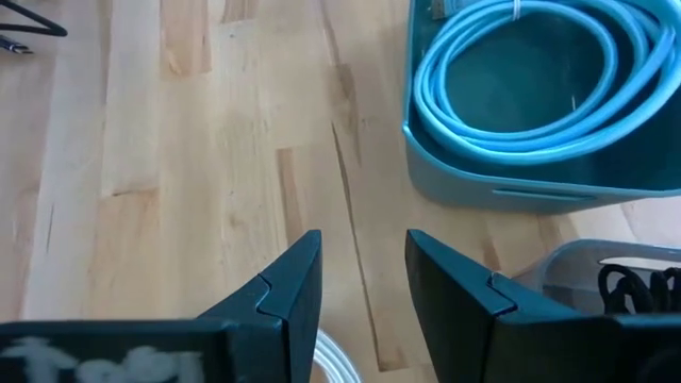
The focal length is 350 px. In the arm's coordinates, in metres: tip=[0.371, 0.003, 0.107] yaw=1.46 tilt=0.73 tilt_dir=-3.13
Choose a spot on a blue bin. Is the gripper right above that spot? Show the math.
Blue bin: pixel (500, 181)
Where the gripper would land: (375, 284)
Gap right in the image ≈ 0.058 m
Gap up in the image ≈ 0.038 m
Image right, in the arm's axes = (cos(yaw), sin(yaw)) = (cos(1.46), sin(1.46)) = (0.111, 0.994)
Image up, in the arm's axes = (-sin(yaw), cos(yaw)) = (-0.994, 0.111)
Move = gap right × image right + gap up × image up = 0.058 × (0.111, 0.994) + 0.038 × (-0.994, 0.111) = (-0.031, 0.062) m
Goal = tip + move = (0.371, 0.003) + (-0.031, 0.062) = (0.340, 0.065) m
Distance to move = √((-0.031)² + 0.062²) = 0.069 m
Lined up (within 0.02 m)? 0.069 ≥ 0.02, so no
